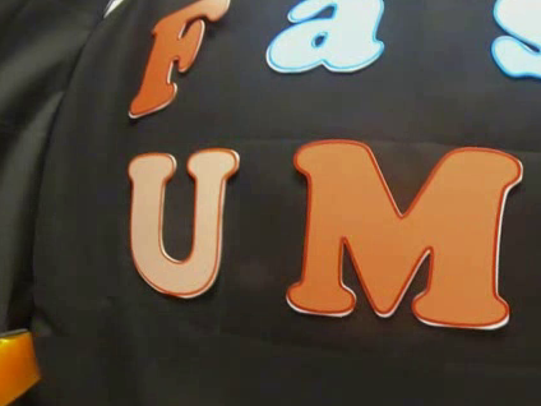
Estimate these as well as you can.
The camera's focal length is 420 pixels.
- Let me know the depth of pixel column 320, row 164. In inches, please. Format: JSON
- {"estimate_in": 25.5}
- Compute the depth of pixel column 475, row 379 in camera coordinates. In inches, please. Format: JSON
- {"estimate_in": 20.2}
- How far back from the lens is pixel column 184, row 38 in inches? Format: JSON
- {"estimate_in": 34.0}
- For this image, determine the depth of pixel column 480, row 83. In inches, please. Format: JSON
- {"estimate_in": 23.5}
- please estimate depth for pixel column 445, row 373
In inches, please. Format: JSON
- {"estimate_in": 20.9}
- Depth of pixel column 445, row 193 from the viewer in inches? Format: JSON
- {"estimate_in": 21.9}
